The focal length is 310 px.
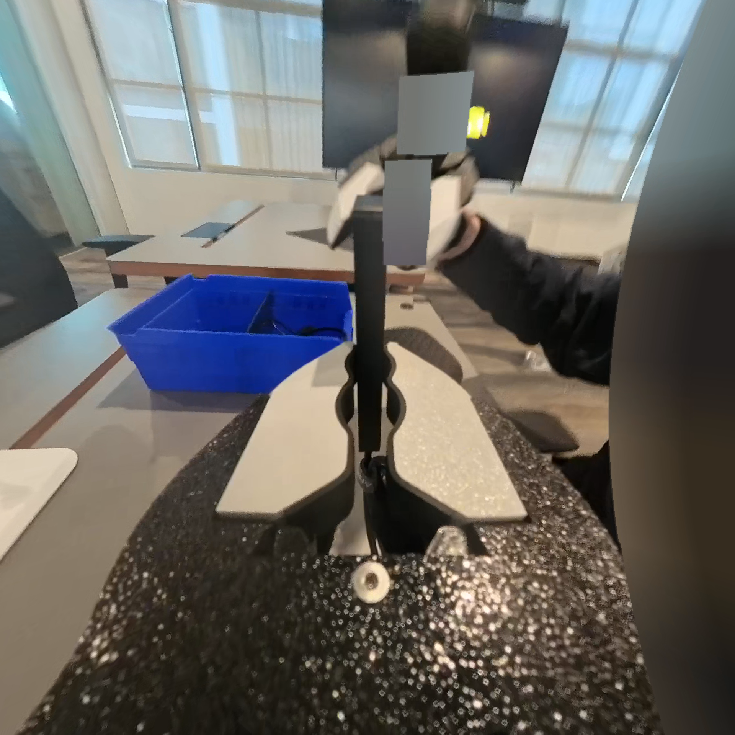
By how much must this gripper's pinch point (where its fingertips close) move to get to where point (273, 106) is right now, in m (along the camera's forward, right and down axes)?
(3.064, -0.982, -2.709)

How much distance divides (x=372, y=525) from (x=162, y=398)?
334 mm

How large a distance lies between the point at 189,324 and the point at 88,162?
411.7 cm

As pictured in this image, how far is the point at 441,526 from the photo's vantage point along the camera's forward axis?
6.5 centimetres

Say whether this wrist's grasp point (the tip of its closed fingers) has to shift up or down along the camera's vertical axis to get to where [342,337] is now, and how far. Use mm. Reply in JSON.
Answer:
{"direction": "up", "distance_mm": 48}

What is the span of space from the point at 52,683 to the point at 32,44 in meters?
4.528

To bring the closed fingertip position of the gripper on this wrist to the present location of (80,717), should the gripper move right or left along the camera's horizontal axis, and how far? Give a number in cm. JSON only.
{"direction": "left", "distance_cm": 3.6}

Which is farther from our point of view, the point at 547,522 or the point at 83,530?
the point at 83,530

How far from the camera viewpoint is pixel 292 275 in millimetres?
748

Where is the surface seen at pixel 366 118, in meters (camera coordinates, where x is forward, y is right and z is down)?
(2.229, -0.007, -1.798)

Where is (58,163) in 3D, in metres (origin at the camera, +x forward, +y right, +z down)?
(3.003, -3.006, -1.985)

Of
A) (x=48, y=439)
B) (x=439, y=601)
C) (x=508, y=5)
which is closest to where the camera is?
(x=439, y=601)

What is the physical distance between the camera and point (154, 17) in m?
2.803

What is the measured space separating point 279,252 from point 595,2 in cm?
463.9

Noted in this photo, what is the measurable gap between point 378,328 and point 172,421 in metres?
0.384

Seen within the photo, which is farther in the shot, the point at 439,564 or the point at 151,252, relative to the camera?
the point at 151,252

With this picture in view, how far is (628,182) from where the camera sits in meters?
3.949

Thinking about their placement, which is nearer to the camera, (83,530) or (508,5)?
(83,530)

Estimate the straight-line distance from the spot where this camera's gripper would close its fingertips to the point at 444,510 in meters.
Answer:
0.090

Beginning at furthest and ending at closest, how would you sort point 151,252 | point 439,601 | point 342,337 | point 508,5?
point 508,5
point 151,252
point 342,337
point 439,601

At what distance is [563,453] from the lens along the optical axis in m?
0.506

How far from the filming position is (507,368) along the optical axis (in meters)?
1.869

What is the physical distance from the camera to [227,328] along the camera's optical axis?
572 millimetres

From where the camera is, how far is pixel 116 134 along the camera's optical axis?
10.376 ft

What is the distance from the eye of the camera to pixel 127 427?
377 millimetres

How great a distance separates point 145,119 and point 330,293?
4211mm

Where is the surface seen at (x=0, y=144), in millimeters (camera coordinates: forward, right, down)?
(2628, -3127, -1901)
